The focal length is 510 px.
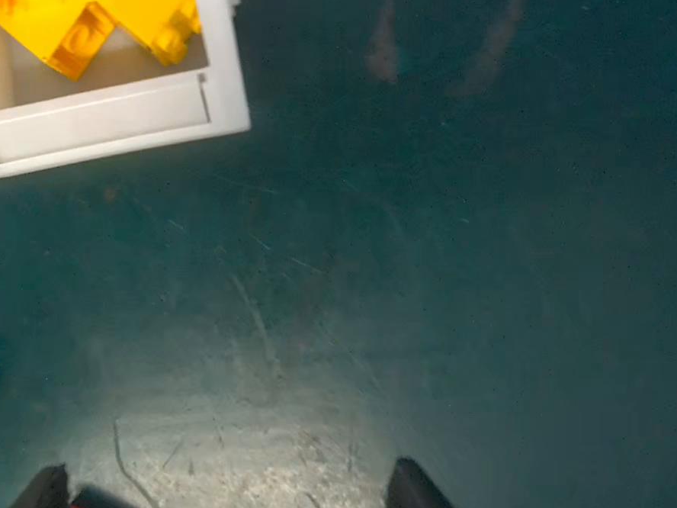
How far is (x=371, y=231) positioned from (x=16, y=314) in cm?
17.0

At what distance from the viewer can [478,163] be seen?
23.9cm

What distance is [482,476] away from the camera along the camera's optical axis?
0.801 feet

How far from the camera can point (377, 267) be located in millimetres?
236

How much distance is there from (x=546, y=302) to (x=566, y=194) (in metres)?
0.043

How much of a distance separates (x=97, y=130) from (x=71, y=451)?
0.141 meters

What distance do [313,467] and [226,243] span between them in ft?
0.325

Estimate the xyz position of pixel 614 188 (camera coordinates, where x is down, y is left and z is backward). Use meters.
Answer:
(-0.027, -0.109, -0.245)

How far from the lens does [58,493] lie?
0.287 ft

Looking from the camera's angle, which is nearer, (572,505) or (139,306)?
(139,306)

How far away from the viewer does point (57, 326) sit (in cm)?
22.2

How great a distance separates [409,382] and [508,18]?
0.499 feet

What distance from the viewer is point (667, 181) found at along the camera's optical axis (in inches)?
9.73

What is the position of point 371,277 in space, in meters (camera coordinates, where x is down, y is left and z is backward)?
(0.008, -0.012, -0.236)

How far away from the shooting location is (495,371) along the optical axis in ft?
0.797

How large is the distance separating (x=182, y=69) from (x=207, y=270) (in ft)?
0.287

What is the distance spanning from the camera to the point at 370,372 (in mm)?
238

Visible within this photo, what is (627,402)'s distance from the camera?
249 mm

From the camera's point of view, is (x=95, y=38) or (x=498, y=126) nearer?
(x=95, y=38)

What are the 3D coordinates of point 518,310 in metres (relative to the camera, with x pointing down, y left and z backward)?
(0.020, -0.071, -0.243)

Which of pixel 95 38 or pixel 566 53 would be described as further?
pixel 566 53
